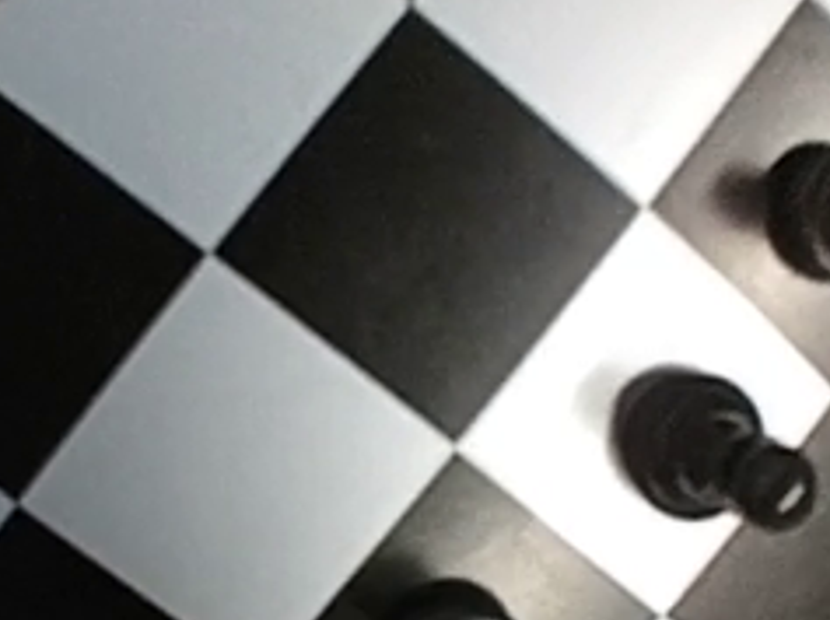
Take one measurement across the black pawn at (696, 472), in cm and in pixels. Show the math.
Real span ~ 1.3 cm
Edges: (662, 507), (754, 415)
Span in pixels = sqrt((754 - 662)**2 + (507 - 415)**2) = 130 px
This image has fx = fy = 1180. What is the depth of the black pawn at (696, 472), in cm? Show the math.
Distance from the camera = focal length * real span / span in pixels = 1180 * 1.3 / 130 = 11.8 cm
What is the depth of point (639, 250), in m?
0.116
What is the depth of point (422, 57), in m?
0.111
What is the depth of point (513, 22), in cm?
11.0
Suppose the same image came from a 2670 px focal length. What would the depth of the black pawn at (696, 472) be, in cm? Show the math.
Distance from the camera = focal length * real span / span in pixels = 2670 * 1.3 / 130 = 26.7 cm
